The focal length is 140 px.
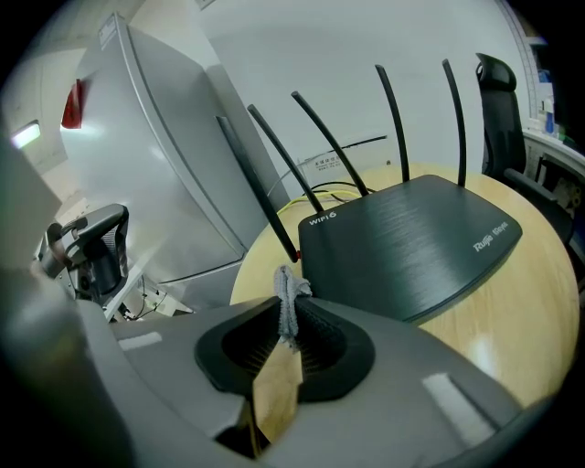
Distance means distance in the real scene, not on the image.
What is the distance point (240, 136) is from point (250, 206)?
372 mm

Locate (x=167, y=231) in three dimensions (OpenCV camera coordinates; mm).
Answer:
(-288, 3, 258)

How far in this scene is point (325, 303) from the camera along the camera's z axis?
0.088 meters

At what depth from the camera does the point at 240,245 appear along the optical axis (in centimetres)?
32.6

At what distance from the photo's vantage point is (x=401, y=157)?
160 millimetres

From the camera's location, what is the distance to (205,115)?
325 millimetres

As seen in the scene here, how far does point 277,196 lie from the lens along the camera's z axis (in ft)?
1.826

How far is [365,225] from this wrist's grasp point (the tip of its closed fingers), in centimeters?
10.8

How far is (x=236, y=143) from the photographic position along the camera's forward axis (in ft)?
0.375

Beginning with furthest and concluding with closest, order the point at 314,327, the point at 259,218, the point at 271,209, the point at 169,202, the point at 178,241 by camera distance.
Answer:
the point at 259,218 > the point at 178,241 > the point at 169,202 > the point at 271,209 > the point at 314,327

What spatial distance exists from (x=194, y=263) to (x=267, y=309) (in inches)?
13.00

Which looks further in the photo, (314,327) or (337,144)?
(337,144)

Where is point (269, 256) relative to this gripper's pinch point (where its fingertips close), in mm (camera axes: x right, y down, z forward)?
(-31, -8, 126)

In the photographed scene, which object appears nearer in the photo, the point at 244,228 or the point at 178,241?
the point at 178,241

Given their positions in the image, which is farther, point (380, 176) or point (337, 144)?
point (380, 176)

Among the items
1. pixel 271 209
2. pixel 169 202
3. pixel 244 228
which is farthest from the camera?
pixel 244 228

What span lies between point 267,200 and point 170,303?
2.551 feet

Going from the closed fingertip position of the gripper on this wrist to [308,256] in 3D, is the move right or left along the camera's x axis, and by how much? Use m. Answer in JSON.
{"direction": "right", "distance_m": 0.025}

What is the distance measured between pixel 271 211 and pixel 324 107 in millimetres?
385

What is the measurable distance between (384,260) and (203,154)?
41.0 cm

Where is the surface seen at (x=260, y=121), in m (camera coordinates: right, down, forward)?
(-0.038, -0.132, 0.139)

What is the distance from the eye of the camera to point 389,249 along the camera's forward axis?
10.1cm

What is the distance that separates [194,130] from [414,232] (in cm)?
47.4

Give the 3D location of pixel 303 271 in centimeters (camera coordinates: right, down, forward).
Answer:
(1.2, 3.9, 12.6)

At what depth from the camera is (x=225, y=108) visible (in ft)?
1.545

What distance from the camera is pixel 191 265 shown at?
1.037 feet

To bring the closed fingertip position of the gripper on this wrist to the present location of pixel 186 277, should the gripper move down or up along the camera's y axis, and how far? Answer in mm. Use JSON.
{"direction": "down", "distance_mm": 91}
